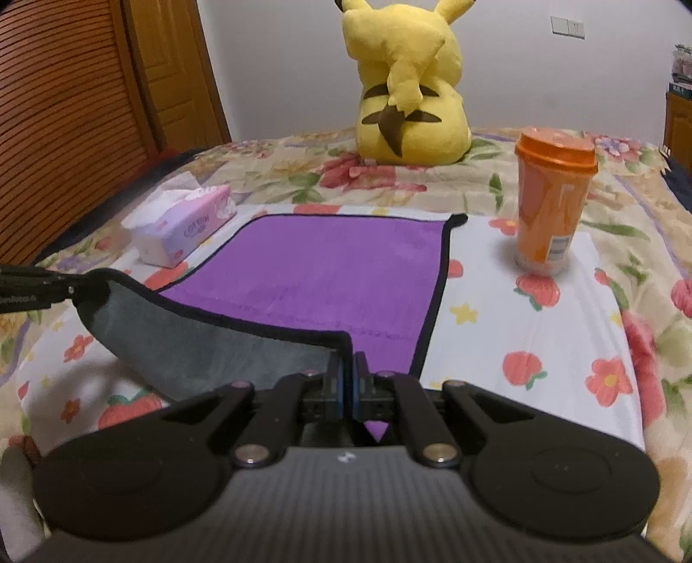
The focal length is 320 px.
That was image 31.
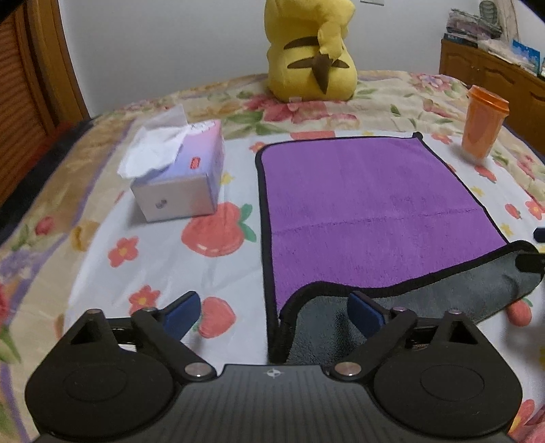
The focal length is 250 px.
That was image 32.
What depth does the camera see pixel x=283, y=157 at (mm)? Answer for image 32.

343

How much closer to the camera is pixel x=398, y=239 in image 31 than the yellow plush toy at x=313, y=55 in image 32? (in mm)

109

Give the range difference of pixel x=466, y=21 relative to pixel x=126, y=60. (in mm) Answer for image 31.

397

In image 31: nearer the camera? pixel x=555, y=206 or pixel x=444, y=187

pixel x=555, y=206

